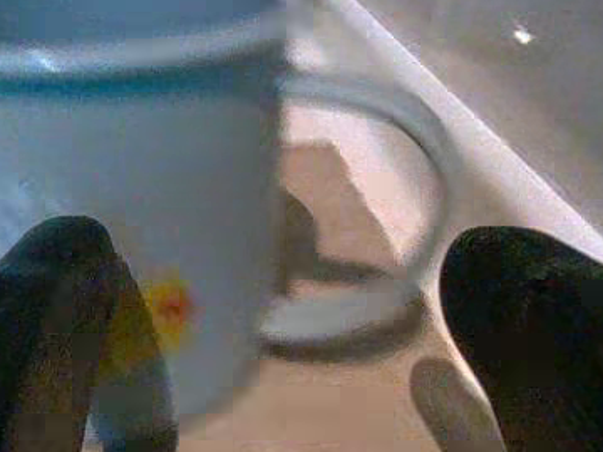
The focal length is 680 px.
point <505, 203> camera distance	0.171 meters
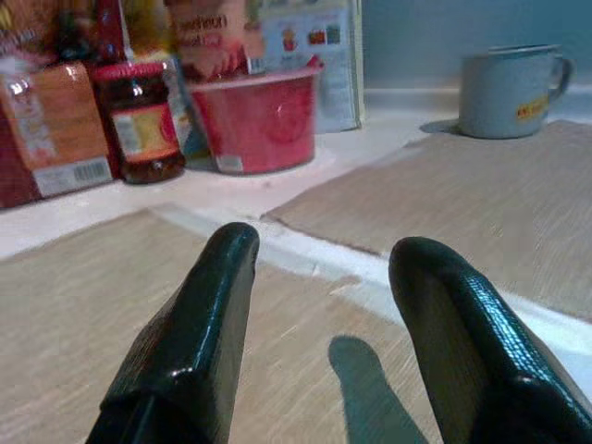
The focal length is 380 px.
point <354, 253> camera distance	0.201 meters
